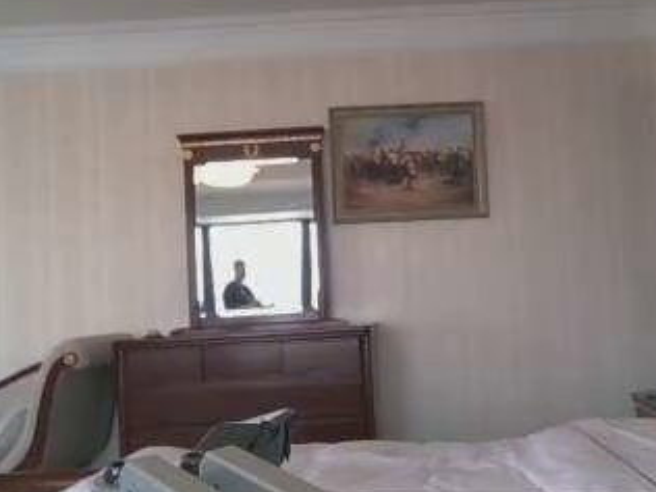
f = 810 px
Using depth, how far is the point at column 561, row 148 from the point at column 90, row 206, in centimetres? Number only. 240
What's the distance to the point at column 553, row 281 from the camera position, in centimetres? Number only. 399
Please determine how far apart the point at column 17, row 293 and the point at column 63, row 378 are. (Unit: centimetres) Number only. 93
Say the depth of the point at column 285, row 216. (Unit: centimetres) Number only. 414
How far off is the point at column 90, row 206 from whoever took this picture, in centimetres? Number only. 428
